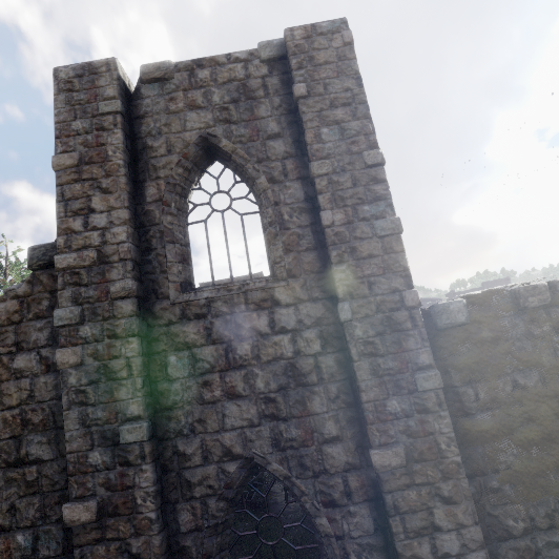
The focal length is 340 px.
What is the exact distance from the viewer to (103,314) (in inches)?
227

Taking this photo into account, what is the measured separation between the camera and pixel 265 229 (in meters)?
6.57

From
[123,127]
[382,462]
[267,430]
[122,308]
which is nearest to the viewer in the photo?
[382,462]

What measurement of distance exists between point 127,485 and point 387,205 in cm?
619

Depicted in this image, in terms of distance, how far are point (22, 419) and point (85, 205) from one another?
383cm

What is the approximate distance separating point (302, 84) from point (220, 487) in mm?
7263

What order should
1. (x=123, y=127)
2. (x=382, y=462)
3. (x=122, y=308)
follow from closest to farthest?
(x=382, y=462) → (x=122, y=308) → (x=123, y=127)

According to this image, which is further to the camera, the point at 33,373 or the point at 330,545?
the point at 33,373

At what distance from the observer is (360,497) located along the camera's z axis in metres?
5.07

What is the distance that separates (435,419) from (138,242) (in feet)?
19.5

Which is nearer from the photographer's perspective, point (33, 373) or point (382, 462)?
point (382, 462)

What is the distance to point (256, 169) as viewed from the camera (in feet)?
21.8

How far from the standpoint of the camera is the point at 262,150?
6744mm

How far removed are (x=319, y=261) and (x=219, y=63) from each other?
15.6 ft

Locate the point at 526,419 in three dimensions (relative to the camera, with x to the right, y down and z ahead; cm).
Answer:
(406, 230, 517)

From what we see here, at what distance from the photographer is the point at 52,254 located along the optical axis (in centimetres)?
642

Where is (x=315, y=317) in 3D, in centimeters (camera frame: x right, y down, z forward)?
(65, 68, 584)

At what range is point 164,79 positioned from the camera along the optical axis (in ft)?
24.0

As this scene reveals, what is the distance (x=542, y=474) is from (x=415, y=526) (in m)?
2.28

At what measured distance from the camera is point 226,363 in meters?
5.73

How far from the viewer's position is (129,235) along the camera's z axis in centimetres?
615

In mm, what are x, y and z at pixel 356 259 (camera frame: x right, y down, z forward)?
(1335, -340, 5729)
